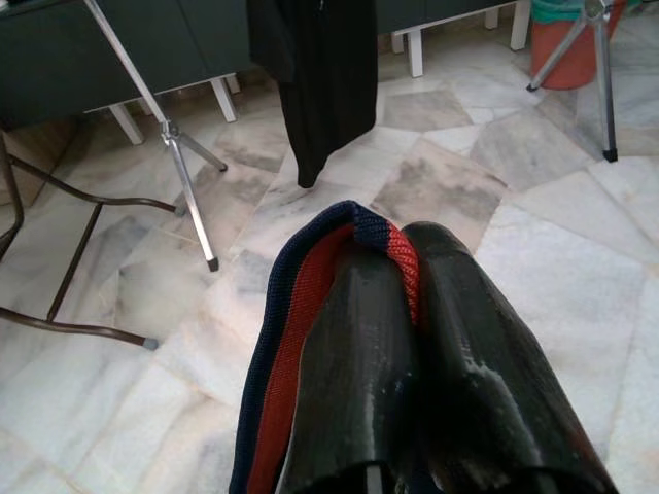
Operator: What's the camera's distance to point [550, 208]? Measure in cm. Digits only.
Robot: 100.6
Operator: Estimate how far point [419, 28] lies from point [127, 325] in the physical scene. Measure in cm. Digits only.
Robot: 125.9
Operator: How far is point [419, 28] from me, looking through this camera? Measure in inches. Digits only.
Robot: 54.4
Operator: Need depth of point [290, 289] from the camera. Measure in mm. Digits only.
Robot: 91
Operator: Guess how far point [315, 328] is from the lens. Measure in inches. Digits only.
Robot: 2.6
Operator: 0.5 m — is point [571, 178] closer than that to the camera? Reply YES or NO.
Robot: NO
